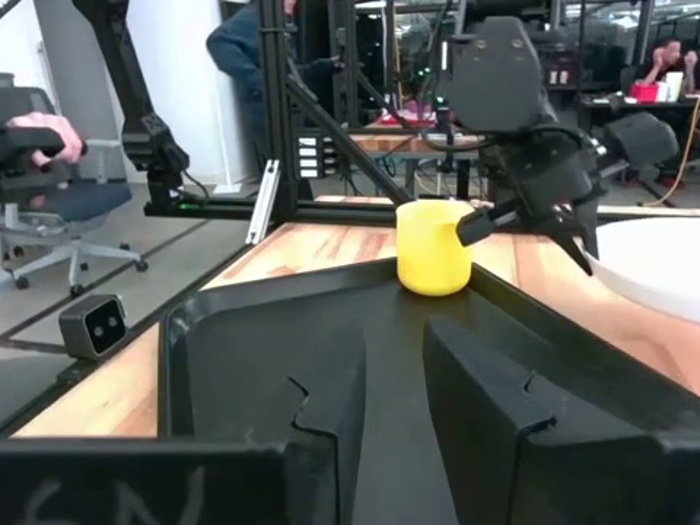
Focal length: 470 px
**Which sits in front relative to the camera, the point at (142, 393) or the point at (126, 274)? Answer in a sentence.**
In the depth comparison of the point at (142, 393) and the point at (126, 274), the closer one is the point at (142, 393).

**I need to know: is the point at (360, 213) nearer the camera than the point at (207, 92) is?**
yes

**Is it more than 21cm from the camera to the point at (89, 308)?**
yes

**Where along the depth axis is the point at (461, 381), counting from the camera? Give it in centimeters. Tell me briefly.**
From the lens, the point at (461, 381) is about 8.1cm away.

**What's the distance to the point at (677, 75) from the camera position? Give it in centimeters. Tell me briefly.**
The point at (677, 75) is at a depth of 321.9cm.

